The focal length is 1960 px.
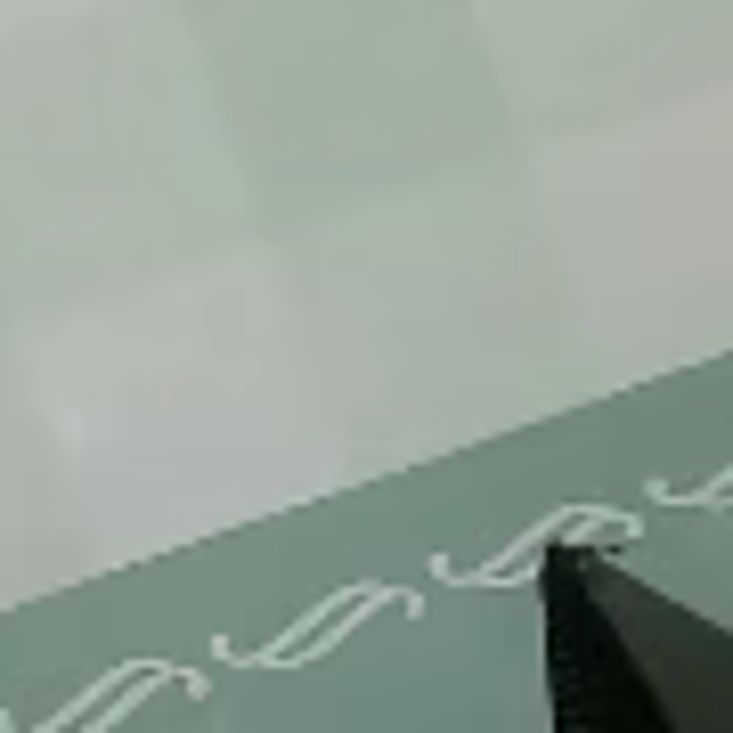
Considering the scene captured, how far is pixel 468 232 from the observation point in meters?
0.284

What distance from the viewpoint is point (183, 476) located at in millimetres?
286

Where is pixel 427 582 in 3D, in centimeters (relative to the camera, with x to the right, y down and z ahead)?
(0.9, 3.2, 29.4)

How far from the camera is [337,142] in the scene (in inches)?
10.98

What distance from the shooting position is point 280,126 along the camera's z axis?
0.278 m

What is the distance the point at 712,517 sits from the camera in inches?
11.72

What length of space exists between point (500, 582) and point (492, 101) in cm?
7.2

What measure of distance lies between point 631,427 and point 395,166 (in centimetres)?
5.3

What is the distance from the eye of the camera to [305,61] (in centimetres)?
27.6

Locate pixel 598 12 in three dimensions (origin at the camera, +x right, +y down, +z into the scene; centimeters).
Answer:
(3.3, -5.1, 28.0)

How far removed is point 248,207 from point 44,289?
1.23 inches

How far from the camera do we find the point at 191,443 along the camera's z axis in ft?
0.936

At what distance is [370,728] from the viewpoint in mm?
298

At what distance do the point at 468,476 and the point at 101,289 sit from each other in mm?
61

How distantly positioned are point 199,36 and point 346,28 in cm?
2.1

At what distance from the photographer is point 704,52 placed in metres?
0.283

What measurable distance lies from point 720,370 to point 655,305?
0.047 feet

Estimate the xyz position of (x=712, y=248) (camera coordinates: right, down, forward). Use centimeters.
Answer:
(5.1, -1.7, 28.9)
